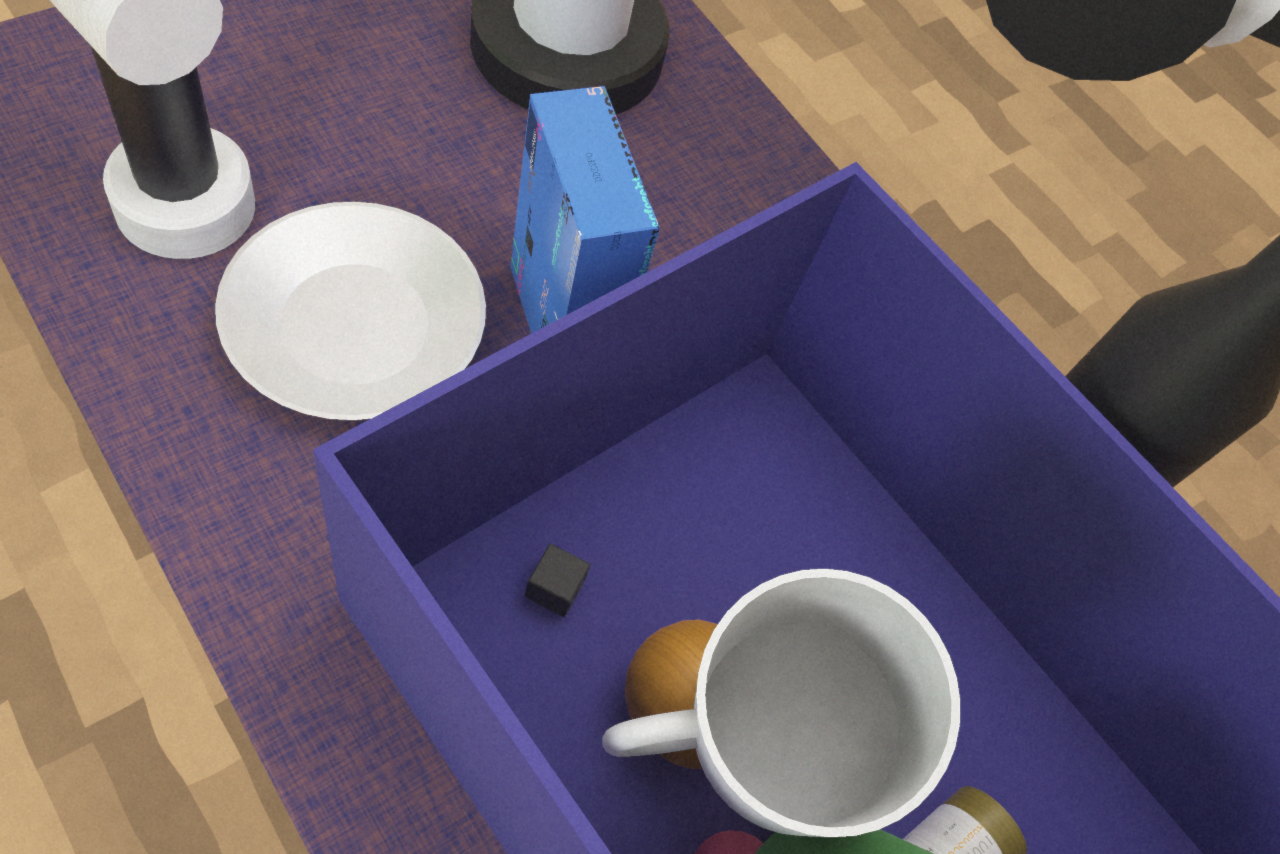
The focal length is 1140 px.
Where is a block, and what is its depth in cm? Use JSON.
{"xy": [557, 580], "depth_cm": 58.7}
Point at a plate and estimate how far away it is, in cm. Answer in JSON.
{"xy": [349, 309], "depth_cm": 67.1}
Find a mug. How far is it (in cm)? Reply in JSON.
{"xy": [815, 707], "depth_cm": 49.4}
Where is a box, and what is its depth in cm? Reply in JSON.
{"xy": [577, 207], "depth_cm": 55.0}
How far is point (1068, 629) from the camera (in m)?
0.60
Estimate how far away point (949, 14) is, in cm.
201.1
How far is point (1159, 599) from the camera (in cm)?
53.6
